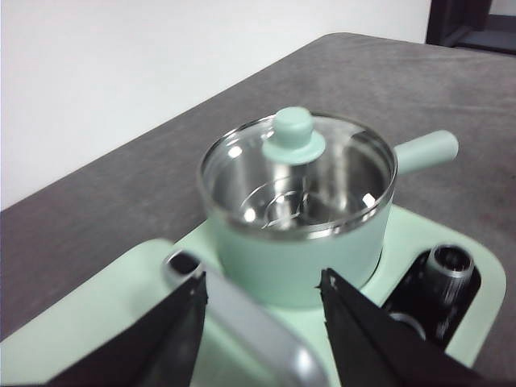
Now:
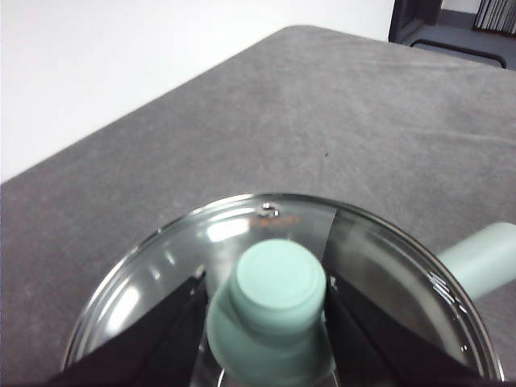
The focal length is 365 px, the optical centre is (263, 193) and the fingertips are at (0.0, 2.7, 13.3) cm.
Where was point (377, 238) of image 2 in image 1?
[361, 136]
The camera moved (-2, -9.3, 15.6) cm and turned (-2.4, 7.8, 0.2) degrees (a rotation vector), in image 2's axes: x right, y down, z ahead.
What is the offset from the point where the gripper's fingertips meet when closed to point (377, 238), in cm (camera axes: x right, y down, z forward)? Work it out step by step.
In image 1: (361, 136)
Lens distortion: small
Without the rotation = (361, 136) rotated by (2.4, -7.8, -0.2) degrees = (310, 122)
Shift in y = 122 − 238 = -116 px
Pixels from centre = 122 − 193 = -71 px
Depth = (focal length × move down − pixels from centre × move ahead) / shift = (365 × (-9.3) − (-71) × 15.6) / (-116) = (-3394.5 − (-1107.6)) / (-116) = -2286.9 / (-116) = 19.7 cm
Right of the camera = (x − centre x) × depth / focal length = (377 − 263) × 19.7 / 365 = 6.2 cm
Down from the camera = (y − centre y) × depth / focal length = (238 − 193) × 19.7 / 365 = 2.4 cm
From the fingertips = (right, down, depth) − fingertips = (6.2, 2.4, 19.7) − (0.0, 2.7, 13.3) = (6.2, -0.3, 6.4) cm
Between the fingers? no
